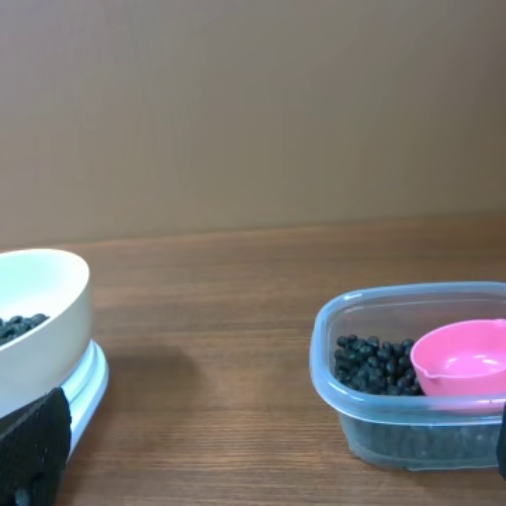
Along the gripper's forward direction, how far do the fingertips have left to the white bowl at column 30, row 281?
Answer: The white bowl: 10.8 inches.
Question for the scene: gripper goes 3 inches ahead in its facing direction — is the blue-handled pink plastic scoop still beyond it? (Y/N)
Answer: Y.
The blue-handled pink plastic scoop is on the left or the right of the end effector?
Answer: The blue-handled pink plastic scoop? right.
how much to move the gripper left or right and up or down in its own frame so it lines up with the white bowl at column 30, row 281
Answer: You'd move 9.1 inches left and 4.6 inches down.
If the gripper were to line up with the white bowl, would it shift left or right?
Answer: Confirmed: left.
